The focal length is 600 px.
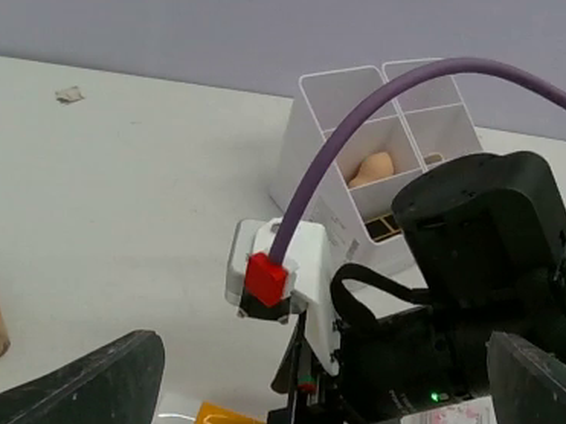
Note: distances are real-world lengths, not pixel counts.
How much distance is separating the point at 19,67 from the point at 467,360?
0.56 metres

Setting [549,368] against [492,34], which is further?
[492,34]

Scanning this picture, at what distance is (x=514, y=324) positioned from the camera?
266mm

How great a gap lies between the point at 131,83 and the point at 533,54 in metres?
0.48

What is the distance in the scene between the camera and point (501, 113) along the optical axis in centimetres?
81.4

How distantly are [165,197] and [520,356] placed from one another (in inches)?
19.36

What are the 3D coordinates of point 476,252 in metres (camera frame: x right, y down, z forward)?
(0.086, 0.018, 0.259)

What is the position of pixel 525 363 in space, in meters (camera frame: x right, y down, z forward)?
(0.048, 0.030, 0.112)

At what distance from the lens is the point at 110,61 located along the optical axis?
2.250 ft

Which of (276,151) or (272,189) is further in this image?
(276,151)

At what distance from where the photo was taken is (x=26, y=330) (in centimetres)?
45.1

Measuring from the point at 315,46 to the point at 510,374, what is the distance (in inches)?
24.52

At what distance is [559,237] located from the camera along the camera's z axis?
0.843ft

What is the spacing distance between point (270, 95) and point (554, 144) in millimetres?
425

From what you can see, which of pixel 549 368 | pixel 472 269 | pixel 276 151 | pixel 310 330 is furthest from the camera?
pixel 276 151

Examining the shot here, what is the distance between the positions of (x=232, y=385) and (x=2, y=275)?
0.20 metres

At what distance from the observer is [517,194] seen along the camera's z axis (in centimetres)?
24.0

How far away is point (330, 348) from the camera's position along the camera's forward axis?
11.84 inches

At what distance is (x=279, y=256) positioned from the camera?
0.890ft

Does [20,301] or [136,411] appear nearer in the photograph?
[136,411]

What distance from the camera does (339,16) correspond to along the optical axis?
2.230ft

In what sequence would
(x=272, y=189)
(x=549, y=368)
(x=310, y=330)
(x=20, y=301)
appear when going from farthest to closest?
1. (x=272, y=189)
2. (x=20, y=301)
3. (x=310, y=330)
4. (x=549, y=368)

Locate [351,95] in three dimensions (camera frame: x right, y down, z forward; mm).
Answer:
(66, -110, 580)
